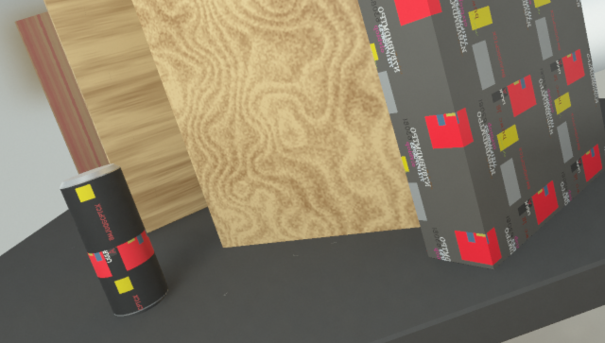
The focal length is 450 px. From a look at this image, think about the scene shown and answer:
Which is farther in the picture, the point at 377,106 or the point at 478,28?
the point at 377,106

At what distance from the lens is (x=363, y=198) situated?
421mm

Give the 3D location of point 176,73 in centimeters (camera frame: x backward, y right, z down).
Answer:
(-46.4, -13.0, -10.1)

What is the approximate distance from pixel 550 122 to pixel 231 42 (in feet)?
0.92

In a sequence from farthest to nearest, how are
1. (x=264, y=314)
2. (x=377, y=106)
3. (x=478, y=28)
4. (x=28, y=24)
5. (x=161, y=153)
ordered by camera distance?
(x=28, y=24)
(x=161, y=153)
(x=377, y=106)
(x=264, y=314)
(x=478, y=28)

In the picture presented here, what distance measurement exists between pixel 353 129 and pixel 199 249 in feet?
0.81

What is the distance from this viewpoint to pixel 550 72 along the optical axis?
13.70 inches

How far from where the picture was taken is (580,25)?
37.7cm

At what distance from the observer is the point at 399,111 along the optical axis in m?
0.32

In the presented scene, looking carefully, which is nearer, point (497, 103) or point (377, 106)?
point (497, 103)

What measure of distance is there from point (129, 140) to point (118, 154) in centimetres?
2.5

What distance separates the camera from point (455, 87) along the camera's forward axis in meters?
0.28

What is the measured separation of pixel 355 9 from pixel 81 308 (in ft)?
1.31

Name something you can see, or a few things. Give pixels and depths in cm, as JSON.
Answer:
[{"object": "can", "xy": [115, 239], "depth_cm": 39.4}]

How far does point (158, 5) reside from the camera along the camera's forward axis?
0.45 meters

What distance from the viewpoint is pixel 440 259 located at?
1.113ft

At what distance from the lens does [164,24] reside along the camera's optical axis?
45.0cm

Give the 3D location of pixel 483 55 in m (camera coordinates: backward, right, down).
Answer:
(-0.298, 0.119, -0.076)
